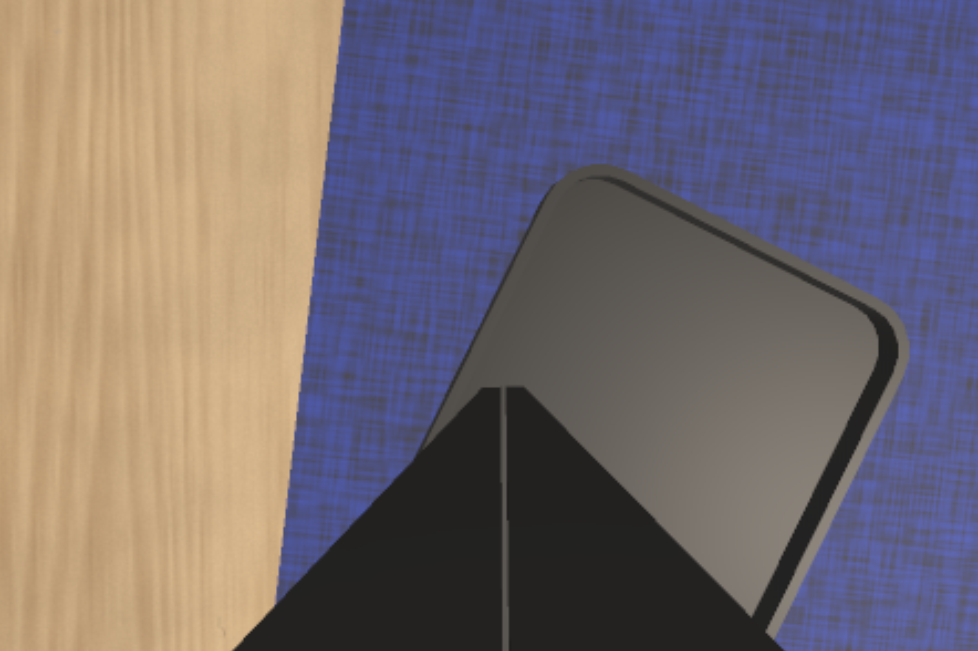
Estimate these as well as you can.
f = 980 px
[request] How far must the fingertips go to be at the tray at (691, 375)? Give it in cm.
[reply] 9.3
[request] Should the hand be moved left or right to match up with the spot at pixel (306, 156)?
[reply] left
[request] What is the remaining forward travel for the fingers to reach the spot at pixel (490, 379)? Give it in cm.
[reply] 6.8
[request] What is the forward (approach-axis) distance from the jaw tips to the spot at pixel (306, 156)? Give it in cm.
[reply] 9.3
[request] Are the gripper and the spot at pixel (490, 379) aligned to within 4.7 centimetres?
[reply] yes
